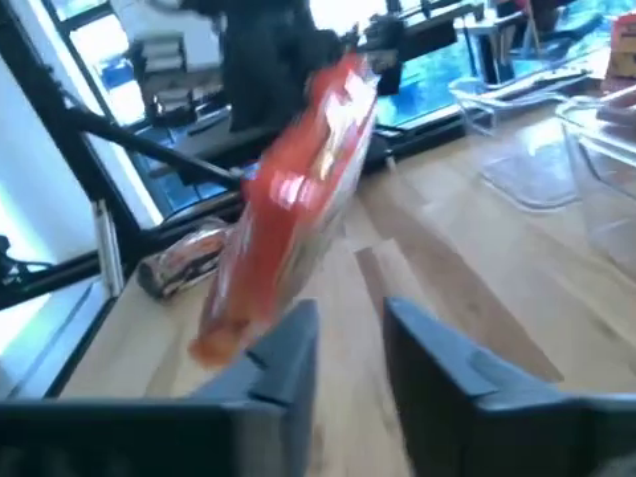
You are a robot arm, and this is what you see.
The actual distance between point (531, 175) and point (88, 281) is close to 64 cm.
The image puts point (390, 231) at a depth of 47 cm.
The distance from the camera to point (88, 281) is 67 cm.
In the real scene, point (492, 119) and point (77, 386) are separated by 64 cm, point to point.
